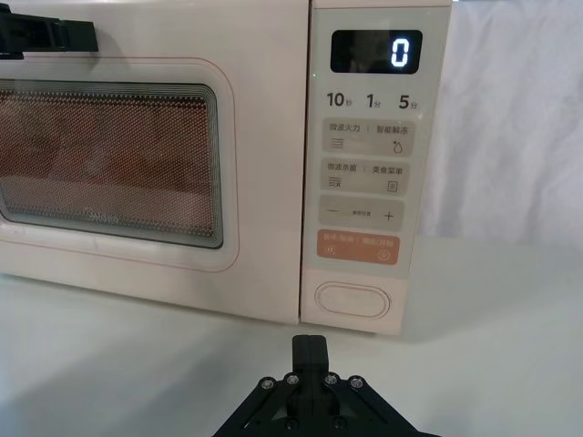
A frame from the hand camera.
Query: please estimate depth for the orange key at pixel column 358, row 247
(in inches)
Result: 10.3 inches
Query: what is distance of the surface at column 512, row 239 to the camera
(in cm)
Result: 55.2 centimeters
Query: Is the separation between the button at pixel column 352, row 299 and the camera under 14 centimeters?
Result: nope
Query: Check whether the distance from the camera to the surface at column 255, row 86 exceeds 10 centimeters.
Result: yep
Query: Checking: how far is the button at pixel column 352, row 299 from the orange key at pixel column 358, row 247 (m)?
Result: 0.046 meters
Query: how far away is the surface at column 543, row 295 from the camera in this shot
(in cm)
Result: 37.0 centimeters
